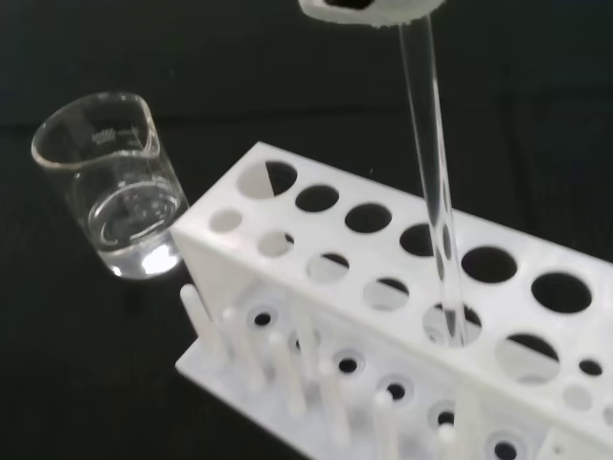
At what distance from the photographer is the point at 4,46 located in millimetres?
632

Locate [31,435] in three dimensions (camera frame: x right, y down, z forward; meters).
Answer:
(-0.149, 0.110, 0.315)

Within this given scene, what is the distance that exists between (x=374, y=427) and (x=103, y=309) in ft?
0.609

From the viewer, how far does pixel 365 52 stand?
0.519 meters

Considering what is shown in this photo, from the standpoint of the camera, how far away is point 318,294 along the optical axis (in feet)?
0.784

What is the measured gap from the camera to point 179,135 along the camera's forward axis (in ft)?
1.569

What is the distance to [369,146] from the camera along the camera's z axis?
433mm

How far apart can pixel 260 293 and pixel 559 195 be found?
199mm

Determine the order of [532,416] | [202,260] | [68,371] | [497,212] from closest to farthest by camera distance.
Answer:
1. [532,416]
2. [202,260]
3. [68,371]
4. [497,212]

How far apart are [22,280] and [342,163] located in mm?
233

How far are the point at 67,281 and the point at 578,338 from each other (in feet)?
1.019

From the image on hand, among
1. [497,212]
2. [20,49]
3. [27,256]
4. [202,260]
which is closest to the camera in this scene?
[202,260]

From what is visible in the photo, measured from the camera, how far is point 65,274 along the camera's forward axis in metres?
0.393

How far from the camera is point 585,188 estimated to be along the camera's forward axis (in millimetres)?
374

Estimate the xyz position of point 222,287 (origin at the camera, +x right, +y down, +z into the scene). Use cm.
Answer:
(-4.7, 3.0, 31.4)

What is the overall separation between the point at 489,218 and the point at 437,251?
181mm

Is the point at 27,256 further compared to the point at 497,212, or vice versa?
the point at 27,256

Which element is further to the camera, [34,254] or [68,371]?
[34,254]

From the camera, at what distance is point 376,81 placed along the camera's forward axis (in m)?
0.487

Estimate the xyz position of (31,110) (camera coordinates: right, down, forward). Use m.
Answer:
(-0.253, -0.110, 0.537)

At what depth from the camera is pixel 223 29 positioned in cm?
58.6

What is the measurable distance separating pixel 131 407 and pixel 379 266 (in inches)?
6.54

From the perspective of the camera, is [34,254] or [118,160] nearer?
[118,160]
